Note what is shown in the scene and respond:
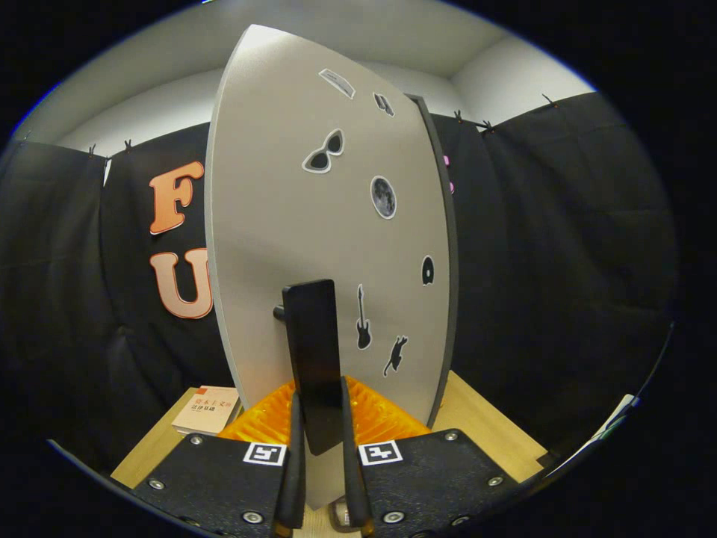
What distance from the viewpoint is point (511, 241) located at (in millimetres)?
1023

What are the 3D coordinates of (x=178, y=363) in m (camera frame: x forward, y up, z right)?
(0.789, -0.482, -0.778)

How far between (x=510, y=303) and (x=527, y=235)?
1.261 ft

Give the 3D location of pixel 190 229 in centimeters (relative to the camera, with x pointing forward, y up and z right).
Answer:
(80.2, 19.2, -66.5)

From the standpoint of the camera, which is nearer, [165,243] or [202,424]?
[202,424]

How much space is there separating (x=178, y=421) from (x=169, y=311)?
1.903 ft

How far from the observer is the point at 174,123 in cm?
78.8

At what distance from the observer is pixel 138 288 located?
0.747 meters

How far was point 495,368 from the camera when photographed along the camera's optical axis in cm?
105.5

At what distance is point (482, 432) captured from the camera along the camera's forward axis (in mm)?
464

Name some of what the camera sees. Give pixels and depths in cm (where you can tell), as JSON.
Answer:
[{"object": "light wooden tabletop", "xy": [480, 425], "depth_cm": 49.8}, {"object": "pale cover", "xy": [208, 409], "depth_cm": 47.3}, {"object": "flat black handle", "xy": [312, 351]}, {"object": "shoe cabinet door", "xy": [316, 223]}]

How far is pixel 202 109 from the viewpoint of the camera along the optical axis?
2.687 feet

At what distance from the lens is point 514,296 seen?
1.028 meters

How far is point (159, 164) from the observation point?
0.760 meters

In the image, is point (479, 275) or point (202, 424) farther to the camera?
point (479, 275)

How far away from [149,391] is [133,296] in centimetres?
53.0

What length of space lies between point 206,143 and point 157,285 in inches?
30.01
